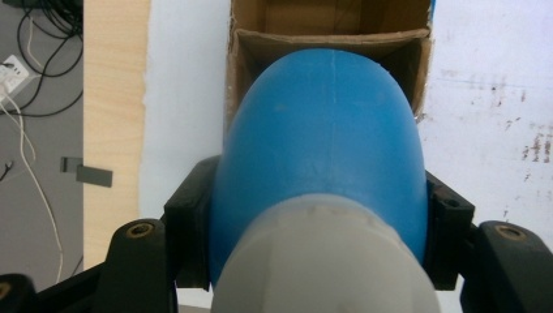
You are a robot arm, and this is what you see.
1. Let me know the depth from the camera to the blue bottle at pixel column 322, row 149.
approx. 0.07 metres
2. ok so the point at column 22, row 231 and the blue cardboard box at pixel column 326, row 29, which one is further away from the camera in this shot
the point at column 22, row 231
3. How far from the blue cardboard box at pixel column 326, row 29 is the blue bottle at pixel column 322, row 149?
approx. 0.26 metres
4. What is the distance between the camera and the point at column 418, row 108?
approx. 0.14 metres
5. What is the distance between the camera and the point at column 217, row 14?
approx. 0.30 metres
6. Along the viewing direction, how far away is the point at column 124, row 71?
approx. 0.33 metres
